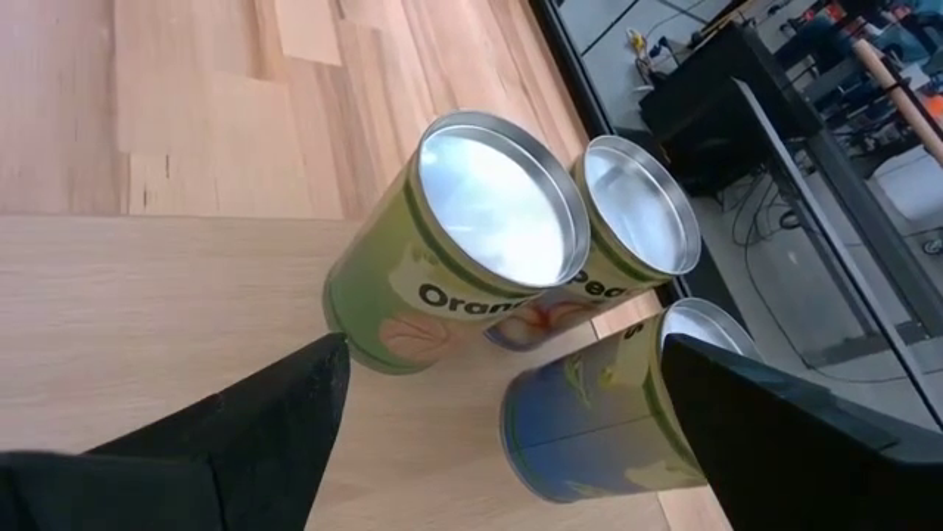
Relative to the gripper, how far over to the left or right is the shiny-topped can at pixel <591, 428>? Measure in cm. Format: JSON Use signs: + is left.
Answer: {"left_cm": -3.7}
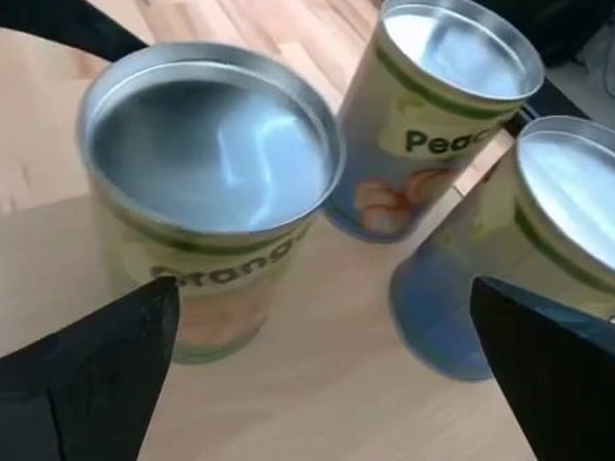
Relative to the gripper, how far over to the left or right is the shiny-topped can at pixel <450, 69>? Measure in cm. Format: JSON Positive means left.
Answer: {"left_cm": -4.6}
